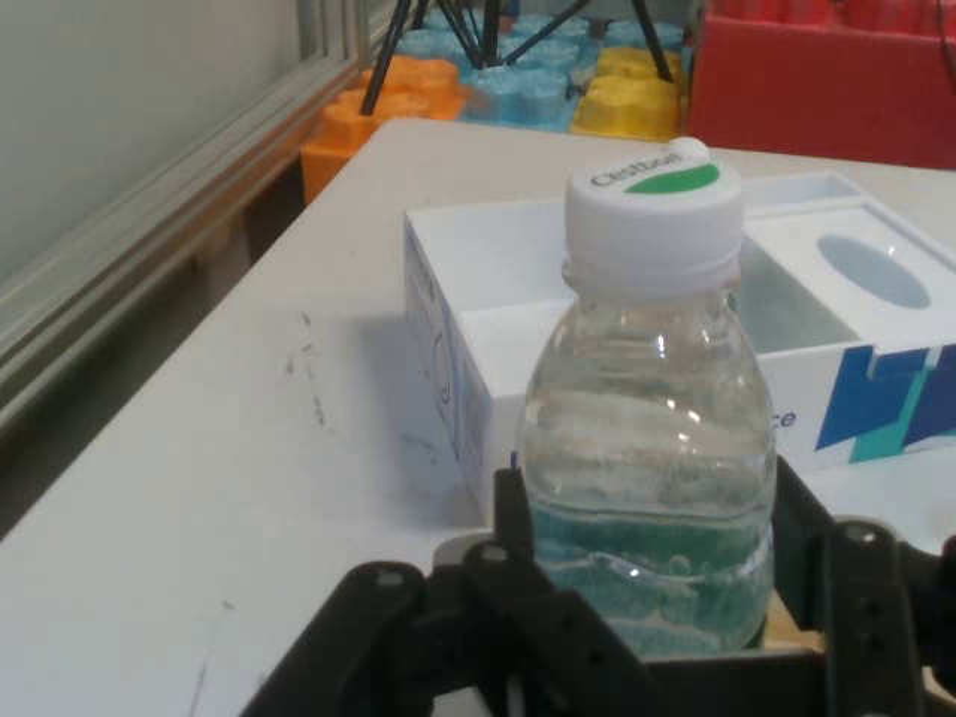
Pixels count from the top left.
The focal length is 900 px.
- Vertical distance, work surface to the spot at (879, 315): 2.8 in
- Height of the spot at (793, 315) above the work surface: 2.1 in
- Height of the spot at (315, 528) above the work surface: 0.0 in
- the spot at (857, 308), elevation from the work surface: 2.9 in
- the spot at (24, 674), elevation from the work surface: 0.0 in
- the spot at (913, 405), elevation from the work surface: 1.4 in
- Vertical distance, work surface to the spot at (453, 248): 2.0 in
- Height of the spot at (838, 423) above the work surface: 1.1 in
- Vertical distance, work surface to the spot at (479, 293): 0.6 in
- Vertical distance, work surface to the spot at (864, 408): 1.4 in
